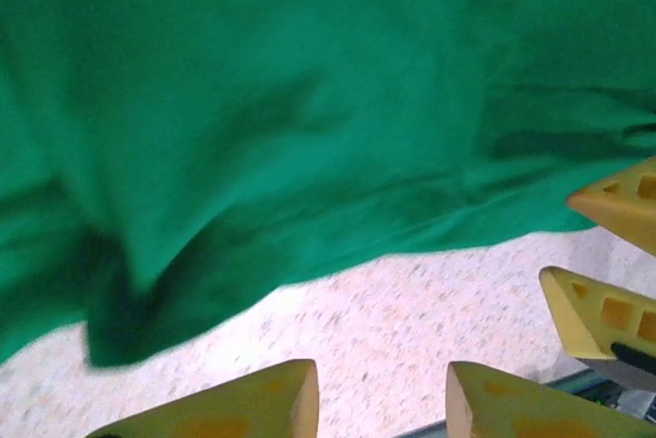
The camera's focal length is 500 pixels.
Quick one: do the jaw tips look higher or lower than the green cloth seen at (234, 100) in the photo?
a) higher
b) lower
b
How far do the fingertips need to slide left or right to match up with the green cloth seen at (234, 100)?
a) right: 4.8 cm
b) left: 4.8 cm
b
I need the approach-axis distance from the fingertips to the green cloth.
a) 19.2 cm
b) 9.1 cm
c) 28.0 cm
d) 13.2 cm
b
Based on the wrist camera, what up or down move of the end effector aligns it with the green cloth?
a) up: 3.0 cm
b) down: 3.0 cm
a
